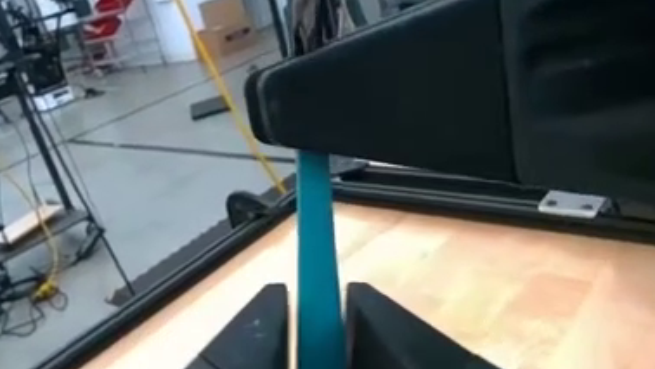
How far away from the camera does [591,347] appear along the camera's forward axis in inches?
15.98

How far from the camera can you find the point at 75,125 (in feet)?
17.105

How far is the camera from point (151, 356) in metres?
0.486

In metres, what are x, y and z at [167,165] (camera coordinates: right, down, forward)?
(-1.163, -0.136, 3.966)

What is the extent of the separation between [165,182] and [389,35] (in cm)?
369.6

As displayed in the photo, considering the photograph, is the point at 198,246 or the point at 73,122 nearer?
the point at 198,246

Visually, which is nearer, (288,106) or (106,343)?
(288,106)

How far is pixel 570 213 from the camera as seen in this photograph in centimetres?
53.8

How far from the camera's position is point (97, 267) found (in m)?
2.660

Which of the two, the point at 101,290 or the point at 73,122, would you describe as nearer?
the point at 101,290

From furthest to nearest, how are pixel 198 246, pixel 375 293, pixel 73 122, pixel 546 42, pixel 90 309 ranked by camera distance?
pixel 73 122 → pixel 198 246 → pixel 90 309 → pixel 375 293 → pixel 546 42

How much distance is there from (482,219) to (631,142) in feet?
1.716

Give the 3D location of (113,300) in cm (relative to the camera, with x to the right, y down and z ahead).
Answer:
(-93.0, 50.3, 232.2)

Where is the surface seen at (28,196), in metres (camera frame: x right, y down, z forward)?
(-1.727, 0.067, 3.063)

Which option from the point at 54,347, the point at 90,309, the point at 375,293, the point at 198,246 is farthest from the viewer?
the point at 198,246

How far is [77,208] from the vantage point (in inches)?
115.88

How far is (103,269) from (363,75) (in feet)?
9.213

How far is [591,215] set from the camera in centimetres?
52.9

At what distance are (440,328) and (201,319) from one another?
223mm

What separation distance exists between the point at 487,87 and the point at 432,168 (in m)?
0.013

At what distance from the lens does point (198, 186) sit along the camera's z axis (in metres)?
3.419

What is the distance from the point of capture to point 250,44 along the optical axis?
22.332 ft

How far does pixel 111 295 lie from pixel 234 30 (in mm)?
4901
